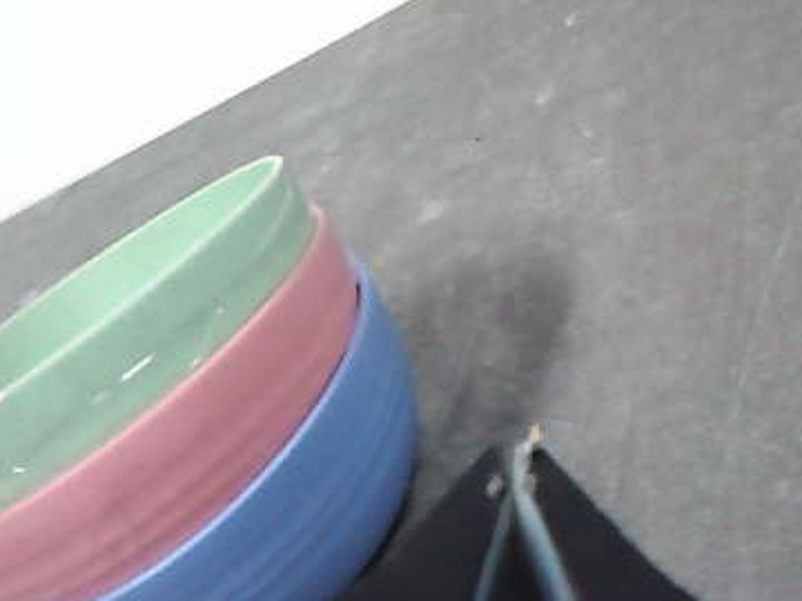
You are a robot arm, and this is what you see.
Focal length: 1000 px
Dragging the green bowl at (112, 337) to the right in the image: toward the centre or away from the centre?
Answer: toward the centre
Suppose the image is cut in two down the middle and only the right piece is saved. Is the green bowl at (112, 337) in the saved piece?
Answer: no
